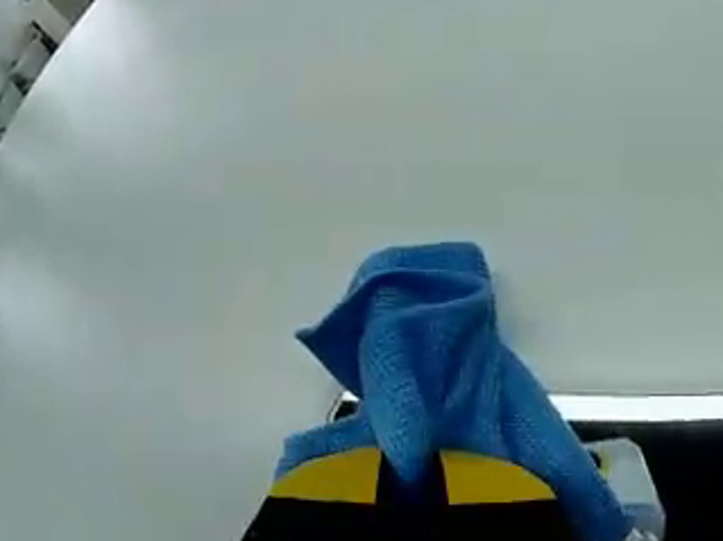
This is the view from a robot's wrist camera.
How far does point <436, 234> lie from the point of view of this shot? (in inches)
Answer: Around 6.6 in.
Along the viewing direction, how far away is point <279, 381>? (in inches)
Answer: It's roughly 6.6 in from the lens.
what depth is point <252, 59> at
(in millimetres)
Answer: I'd estimate 274 mm.
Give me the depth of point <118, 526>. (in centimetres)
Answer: Its depth is about 17.2 cm.
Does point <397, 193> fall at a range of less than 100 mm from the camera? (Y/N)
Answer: N
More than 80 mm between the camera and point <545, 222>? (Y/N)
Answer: Y
